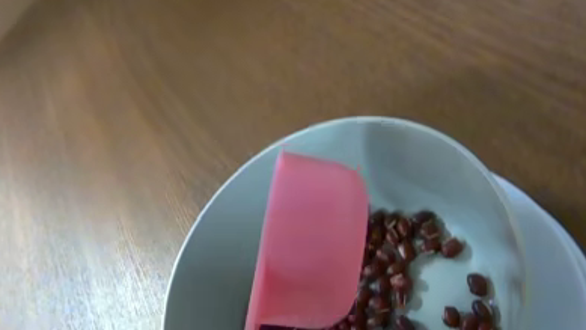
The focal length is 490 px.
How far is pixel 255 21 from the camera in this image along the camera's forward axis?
410 mm

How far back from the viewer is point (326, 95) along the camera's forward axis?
0.320 m

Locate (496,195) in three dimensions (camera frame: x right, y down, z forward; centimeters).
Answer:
(5.4, 0.8, 13.4)

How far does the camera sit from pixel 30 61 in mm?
673

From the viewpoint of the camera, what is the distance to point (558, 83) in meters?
0.241

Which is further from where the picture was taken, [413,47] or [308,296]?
[413,47]

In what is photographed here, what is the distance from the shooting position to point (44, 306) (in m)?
0.359

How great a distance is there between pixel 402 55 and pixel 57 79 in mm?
451

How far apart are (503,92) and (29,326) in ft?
1.193

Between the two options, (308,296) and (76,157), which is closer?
(308,296)

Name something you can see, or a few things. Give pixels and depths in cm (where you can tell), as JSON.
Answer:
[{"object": "bowl", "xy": [201, 276], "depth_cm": 18.5}, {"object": "scoop", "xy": [309, 255]}]

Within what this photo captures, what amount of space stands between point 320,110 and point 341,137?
13.8 centimetres

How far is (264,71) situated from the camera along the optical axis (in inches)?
14.51

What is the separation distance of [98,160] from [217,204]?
0.282 meters

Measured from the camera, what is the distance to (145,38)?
50.8 centimetres

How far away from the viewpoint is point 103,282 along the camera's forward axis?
13.28 inches

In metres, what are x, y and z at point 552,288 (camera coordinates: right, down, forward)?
(0.081, 0.039, 0.156)
